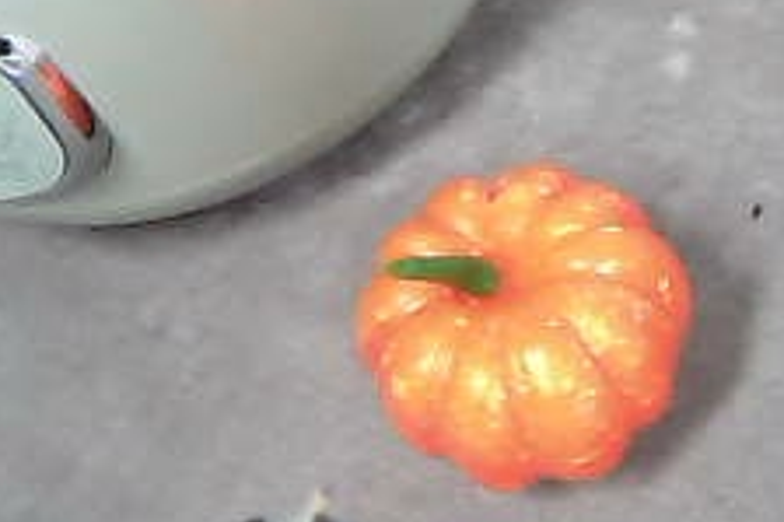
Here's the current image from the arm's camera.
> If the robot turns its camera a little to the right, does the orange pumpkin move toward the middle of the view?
yes
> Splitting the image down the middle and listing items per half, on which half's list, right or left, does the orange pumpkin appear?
right
